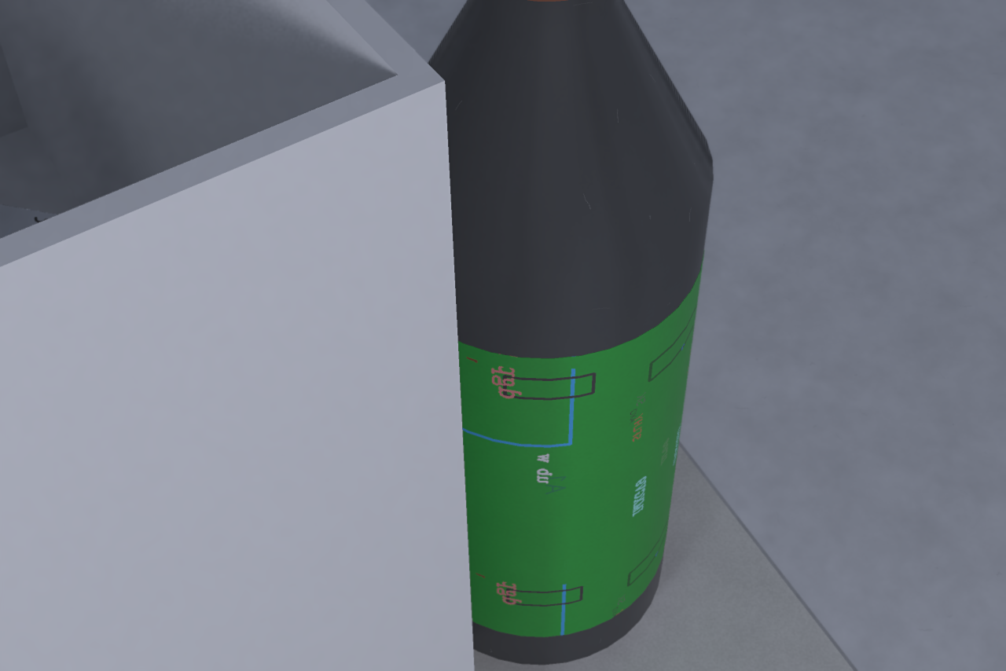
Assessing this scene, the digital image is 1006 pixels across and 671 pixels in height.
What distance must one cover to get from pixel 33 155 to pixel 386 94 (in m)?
0.352

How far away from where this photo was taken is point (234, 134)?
0.966 ft

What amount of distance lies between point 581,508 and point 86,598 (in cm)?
13.2

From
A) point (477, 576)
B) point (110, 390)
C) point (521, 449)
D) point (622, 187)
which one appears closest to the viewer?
point (110, 390)

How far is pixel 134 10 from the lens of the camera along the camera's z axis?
322 millimetres

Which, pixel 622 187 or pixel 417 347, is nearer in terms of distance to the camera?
pixel 417 347

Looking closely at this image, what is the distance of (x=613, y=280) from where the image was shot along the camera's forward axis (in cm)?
28.1

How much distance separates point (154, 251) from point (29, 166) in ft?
1.137

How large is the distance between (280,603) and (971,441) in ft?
4.108

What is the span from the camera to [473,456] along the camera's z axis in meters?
0.326

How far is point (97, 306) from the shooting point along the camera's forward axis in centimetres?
19.6

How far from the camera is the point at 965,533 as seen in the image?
134.9cm

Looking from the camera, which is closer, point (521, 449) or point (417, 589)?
point (417, 589)

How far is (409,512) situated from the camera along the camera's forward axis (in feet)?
0.900

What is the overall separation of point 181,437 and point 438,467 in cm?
6.0

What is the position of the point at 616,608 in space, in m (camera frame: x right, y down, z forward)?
(0.029, 0.071, 0.380)

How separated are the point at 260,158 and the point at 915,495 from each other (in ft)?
4.156

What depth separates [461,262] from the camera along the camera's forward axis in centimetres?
28.1

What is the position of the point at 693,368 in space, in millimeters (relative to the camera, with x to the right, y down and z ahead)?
(193, 33, 1483)

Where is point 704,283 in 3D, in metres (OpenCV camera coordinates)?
(0.214, -0.056, 1.560)

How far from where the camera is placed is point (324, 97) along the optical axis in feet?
0.781

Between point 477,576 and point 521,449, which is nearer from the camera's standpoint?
point 521,449

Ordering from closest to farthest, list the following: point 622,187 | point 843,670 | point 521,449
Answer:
1. point 622,187
2. point 521,449
3. point 843,670
